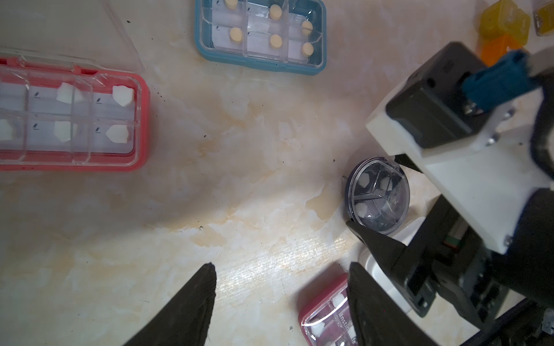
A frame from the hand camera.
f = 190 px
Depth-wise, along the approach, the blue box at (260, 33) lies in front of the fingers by 15 cm.
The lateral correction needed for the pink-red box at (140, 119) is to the left.
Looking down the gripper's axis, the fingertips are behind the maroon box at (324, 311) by 4 cm.
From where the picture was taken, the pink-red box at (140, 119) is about 14 cm away.
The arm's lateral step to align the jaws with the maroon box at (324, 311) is 4 cm to the right.
